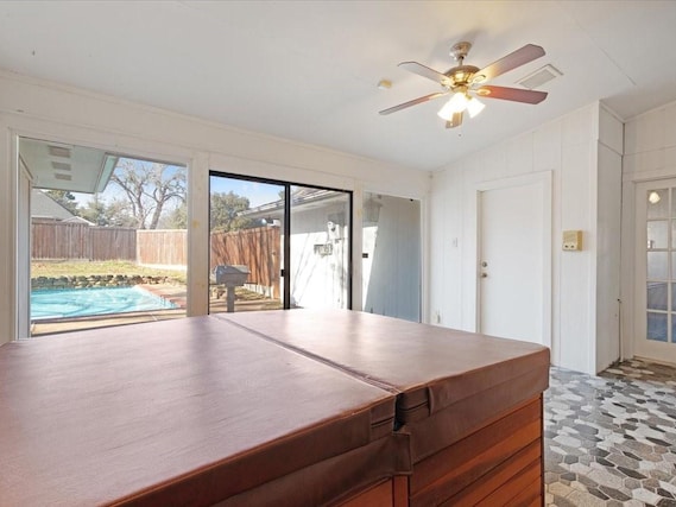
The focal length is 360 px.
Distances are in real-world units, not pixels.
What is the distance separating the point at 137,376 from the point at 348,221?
3.67 m

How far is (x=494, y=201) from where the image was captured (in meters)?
4.37

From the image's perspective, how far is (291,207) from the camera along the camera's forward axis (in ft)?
13.1

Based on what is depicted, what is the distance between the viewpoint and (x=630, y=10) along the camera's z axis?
2.27 m

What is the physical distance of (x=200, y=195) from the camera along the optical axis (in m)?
3.30

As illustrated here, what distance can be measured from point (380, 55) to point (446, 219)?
9.35ft

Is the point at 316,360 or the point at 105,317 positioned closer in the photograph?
the point at 316,360

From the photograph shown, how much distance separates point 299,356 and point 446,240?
4.20 metres

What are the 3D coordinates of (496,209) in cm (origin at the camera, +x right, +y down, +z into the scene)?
(194, -54, 436)

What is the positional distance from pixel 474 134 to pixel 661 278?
2.49 metres

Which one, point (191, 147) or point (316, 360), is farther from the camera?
point (191, 147)

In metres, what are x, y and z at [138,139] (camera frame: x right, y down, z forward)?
(-1.65, -0.94, 2.96)

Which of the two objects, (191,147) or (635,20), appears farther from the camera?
(191,147)

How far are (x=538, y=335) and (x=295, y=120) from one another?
3445 mm

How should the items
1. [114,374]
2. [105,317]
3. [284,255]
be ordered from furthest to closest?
[284,255] → [105,317] → [114,374]

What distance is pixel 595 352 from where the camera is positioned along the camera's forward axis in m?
3.39

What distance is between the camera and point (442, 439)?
0.87 meters

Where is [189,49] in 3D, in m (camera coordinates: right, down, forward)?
(-0.98, -1.35, 2.36)

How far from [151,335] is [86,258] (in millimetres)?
1972

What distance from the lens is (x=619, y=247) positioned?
3796mm

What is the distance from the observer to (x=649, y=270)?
382 centimetres

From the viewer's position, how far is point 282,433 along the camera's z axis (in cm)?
60

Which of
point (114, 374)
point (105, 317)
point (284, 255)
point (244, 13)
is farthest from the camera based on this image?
point (284, 255)
